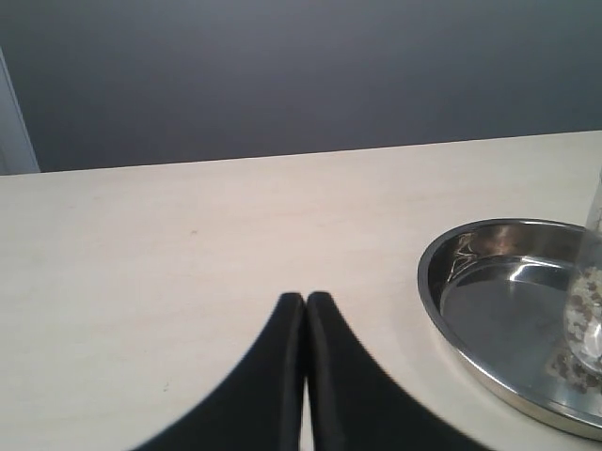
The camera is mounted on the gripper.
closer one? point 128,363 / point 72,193 point 128,363
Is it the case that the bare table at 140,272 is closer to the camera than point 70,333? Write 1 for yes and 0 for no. 0
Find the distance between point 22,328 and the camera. approx. 14.2 inches
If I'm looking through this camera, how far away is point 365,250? approx. 17.7 inches
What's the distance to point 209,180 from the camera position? approx. 23.2 inches
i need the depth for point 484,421 approx. 11.2 inches
